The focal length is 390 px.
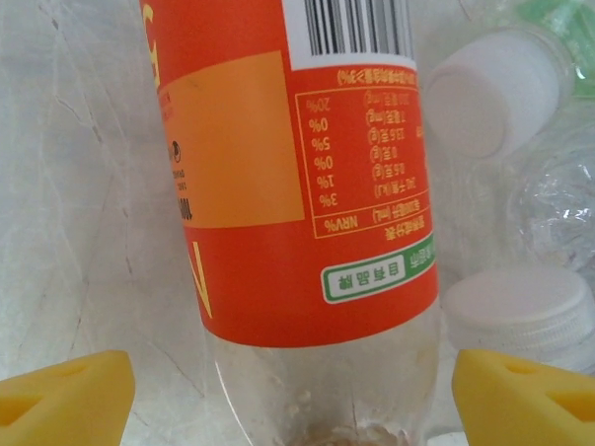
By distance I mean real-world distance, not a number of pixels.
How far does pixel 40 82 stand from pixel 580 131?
193mm

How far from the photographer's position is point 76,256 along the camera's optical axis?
109 millimetres

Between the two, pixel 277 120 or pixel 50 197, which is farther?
pixel 50 197

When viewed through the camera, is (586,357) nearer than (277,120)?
No

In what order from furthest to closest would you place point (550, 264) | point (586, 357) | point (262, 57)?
point (550, 264)
point (586, 357)
point (262, 57)

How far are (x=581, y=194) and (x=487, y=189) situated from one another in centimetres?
4.5

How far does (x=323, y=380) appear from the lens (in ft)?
0.245

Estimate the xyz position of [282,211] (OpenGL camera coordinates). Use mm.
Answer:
(-3, 2, -67)

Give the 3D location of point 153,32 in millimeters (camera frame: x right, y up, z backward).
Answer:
(-28, 37, -73)

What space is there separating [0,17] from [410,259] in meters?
0.123

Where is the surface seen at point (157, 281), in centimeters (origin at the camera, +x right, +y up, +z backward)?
(-4.2, -1.8, -11.5)

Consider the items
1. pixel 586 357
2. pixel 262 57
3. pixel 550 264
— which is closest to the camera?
pixel 262 57

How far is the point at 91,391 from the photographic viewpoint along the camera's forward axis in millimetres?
74

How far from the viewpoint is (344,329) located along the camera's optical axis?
0.234ft

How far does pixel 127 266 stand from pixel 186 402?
4.5cm

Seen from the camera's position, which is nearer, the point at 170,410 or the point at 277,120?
the point at 277,120

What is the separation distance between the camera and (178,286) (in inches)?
4.58

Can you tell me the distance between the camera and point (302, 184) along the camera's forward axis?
66 mm

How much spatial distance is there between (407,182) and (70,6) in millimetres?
106

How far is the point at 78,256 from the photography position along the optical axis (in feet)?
0.357

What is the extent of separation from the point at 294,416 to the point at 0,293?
0.087m

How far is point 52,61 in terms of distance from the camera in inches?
4.18

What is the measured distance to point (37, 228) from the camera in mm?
106
